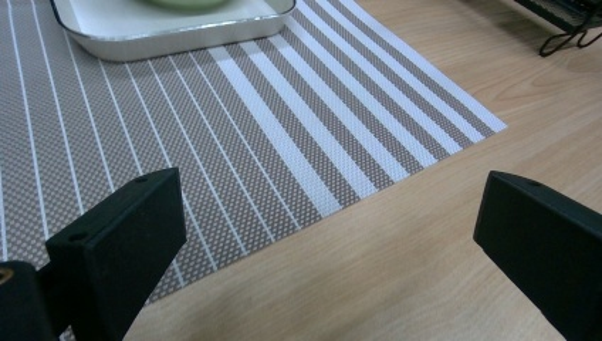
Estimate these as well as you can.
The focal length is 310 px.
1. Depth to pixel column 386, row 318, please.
11.9 cm
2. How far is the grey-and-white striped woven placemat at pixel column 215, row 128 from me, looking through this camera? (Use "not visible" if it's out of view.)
16.4 cm
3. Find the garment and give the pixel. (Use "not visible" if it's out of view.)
not visible
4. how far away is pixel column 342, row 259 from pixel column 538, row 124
18.0 cm
